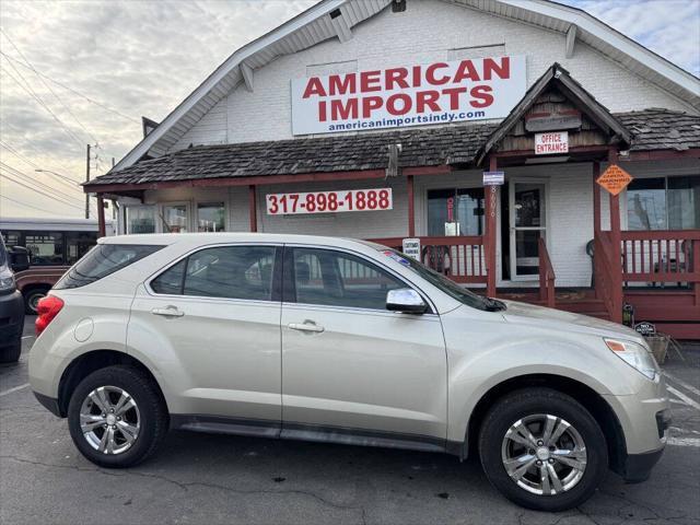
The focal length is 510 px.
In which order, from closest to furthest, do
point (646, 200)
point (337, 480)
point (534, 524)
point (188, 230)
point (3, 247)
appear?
point (534, 524)
point (337, 480)
point (3, 247)
point (646, 200)
point (188, 230)

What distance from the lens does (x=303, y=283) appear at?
12.0ft

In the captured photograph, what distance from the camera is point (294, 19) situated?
35.5 ft

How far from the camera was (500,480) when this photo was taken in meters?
3.17

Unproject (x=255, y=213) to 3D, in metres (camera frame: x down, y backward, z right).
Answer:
(-0.97, -10.18, -1.89)

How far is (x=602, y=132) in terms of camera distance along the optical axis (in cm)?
748

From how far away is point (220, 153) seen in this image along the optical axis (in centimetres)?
1122

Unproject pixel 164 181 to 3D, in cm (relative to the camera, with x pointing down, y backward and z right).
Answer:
(-164, -1027, -373)

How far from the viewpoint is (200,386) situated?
3600mm

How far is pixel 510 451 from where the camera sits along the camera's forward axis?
3193 mm

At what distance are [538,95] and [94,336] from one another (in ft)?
21.7

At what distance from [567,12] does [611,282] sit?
5.31m

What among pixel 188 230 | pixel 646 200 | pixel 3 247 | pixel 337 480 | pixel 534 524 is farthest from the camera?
pixel 188 230

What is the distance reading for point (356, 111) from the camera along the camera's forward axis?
11.1 metres

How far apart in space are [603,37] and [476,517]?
9412 mm

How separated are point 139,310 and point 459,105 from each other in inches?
337

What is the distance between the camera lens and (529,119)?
7.69 m

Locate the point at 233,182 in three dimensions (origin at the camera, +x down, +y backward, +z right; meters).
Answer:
(-1.57, -9.98, -2.28)

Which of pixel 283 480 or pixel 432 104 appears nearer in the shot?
pixel 283 480

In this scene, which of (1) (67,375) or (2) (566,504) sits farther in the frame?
(1) (67,375)

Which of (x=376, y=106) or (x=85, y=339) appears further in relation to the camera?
(x=376, y=106)

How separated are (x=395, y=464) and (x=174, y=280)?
2.16m

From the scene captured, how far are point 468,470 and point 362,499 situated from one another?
2.91 ft
